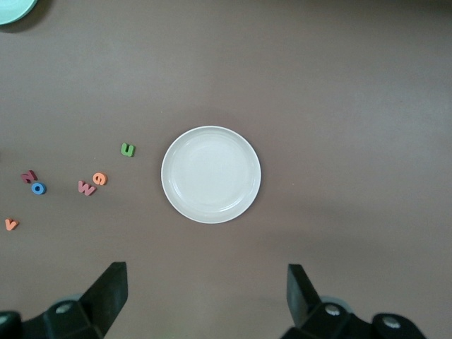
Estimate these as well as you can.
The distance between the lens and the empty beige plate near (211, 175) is 566 mm.
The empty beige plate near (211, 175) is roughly 201 mm across.
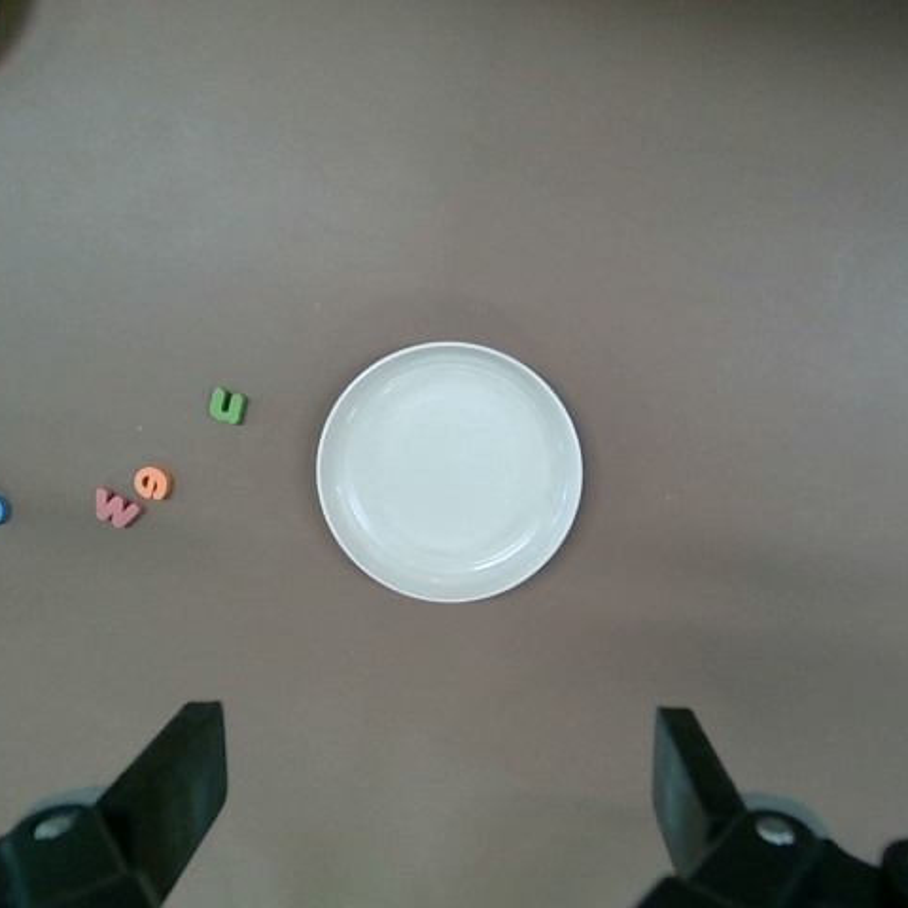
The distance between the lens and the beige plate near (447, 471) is 569 mm.
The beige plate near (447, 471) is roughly 202 mm across.
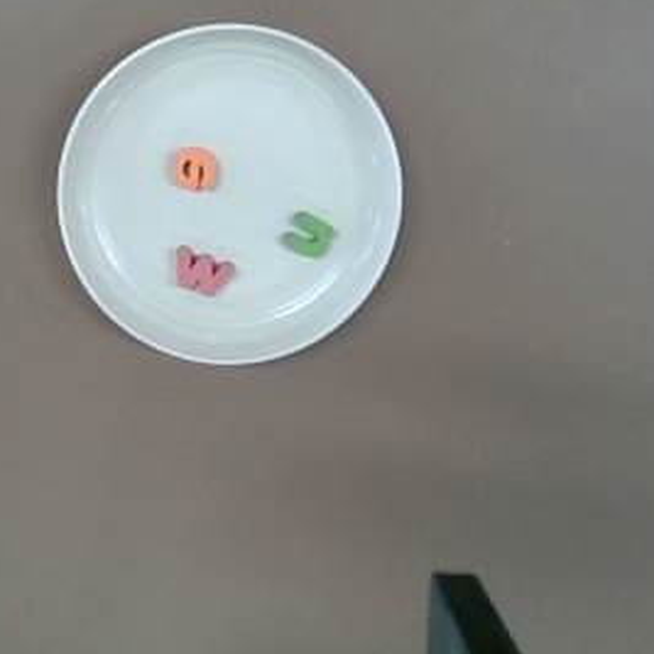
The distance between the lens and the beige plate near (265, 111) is 556 mm.
